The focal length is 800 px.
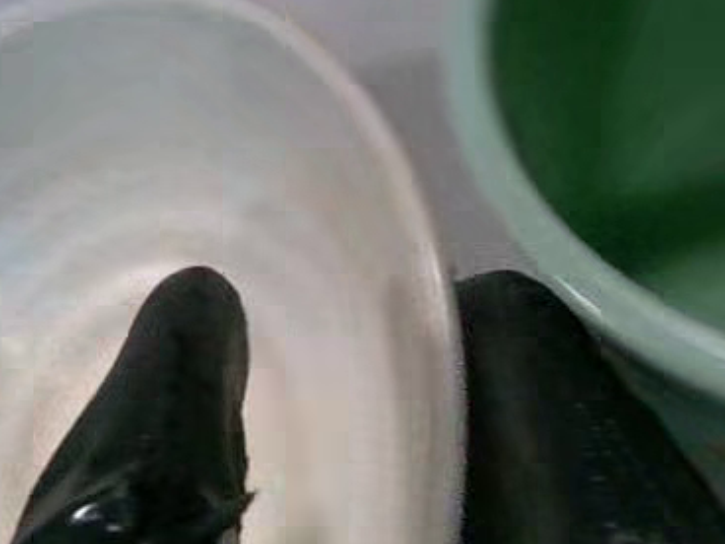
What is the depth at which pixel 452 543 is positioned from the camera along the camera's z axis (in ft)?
0.244

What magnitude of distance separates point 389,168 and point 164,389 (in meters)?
0.044

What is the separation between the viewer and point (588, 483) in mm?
67

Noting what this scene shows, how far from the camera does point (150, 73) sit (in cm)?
14.1

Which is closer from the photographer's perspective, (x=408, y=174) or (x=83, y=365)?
(x=408, y=174)

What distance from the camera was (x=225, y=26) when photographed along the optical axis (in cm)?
12.1

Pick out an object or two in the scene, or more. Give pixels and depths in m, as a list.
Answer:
- green cup [700,125]: 0.126 m

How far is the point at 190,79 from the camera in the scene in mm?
136

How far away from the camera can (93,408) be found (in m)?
0.074

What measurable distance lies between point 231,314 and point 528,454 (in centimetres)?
3.5

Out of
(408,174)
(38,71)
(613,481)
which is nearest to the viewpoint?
(613,481)

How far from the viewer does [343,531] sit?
12.4 cm

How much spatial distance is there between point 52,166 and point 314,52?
0.243 ft

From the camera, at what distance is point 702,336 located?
71 millimetres

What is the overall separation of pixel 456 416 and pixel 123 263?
0.108 m

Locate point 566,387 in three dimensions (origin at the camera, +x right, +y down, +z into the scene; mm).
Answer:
(18, 10, 74)

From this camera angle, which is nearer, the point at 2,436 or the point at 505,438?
the point at 505,438

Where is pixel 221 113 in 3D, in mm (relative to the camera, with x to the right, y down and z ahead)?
(-25, -28, 137)
